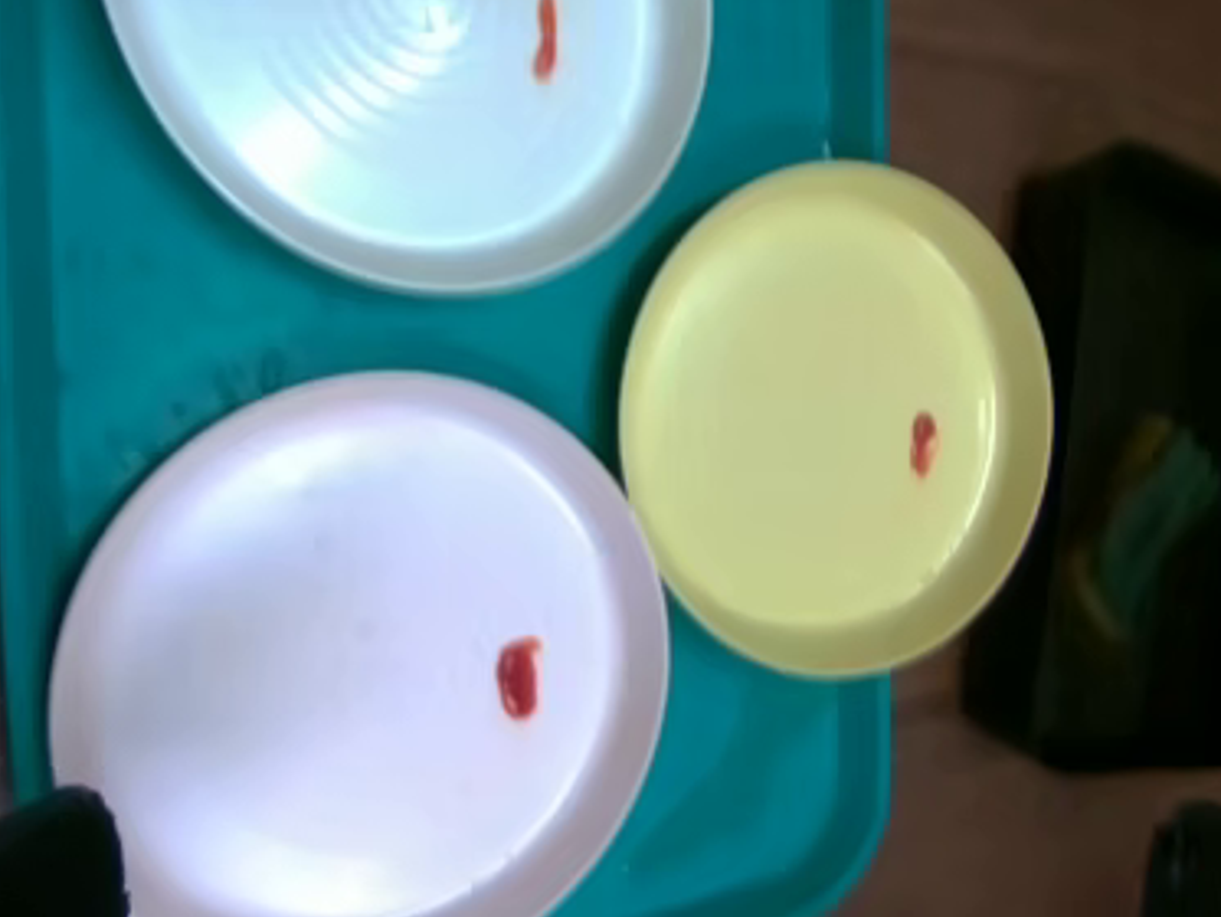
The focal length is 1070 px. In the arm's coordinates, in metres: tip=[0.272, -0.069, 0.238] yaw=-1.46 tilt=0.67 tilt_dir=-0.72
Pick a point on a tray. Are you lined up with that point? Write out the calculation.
Tray: at (40, 266)
Going straight down, the gripper lands at: (200, 566)
Gap right in the image: about -0.040 m
Gap up in the image: about 0.081 m
Image right, in the arm's axes = (cos(yaw), sin(yaw)) = (cos(-1.46), sin(-1.46)) = (0.111, -0.994)
Image up, in the arm's axes = (-sin(yaw), cos(yaw)) = (0.994, 0.111)
Move = gap right * image right + gap up * image up = -0.040 * (0.111, -0.994) + 0.081 * (0.994, 0.111) = (0.076, 0.049) m
Target = tip + move = (0.272, -0.069) + (0.076, 0.049) = (0.348, -0.020) m
Distance to move = sqrt(0.076^2 + 0.049^2) = 0.090 m
Lined up (within 0.02 m)? 0.090 >= 0.02, so no
